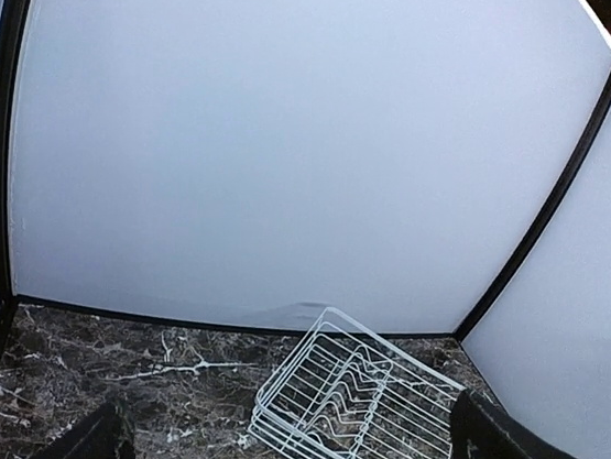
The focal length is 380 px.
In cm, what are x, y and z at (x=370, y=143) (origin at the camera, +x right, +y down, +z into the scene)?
(11.2, -14.6, 63.0)

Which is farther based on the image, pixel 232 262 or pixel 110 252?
pixel 232 262

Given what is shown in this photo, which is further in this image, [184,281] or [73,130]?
[184,281]

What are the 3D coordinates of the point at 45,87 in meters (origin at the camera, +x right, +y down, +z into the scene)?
(-0.360, -0.197, 0.413)

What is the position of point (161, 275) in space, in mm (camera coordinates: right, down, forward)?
(-260, 85, 646)

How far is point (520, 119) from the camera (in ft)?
2.318

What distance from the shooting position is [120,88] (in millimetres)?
454

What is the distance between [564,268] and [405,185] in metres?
0.541

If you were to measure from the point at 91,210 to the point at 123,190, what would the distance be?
6.7 centimetres

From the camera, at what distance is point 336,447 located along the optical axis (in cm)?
58.6

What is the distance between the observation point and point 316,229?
0.697 m

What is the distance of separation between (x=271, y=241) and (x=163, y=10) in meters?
0.426

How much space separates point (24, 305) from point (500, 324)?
1170 millimetres

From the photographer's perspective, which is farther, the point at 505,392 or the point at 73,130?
the point at 505,392

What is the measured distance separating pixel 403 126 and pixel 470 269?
0.488 meters

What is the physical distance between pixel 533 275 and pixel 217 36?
38.04 inches

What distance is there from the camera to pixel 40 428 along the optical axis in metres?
0.387

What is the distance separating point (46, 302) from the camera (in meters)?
0.586

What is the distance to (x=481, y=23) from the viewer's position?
55.5cm

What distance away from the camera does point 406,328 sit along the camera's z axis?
98.2 cm

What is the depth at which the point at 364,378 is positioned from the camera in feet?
2.510

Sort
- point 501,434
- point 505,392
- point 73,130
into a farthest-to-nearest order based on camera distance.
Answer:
1. point 505,392
2. point 73,130
3. point 501,434

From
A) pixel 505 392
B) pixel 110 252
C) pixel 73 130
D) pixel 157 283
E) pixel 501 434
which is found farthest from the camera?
pixel 505 392
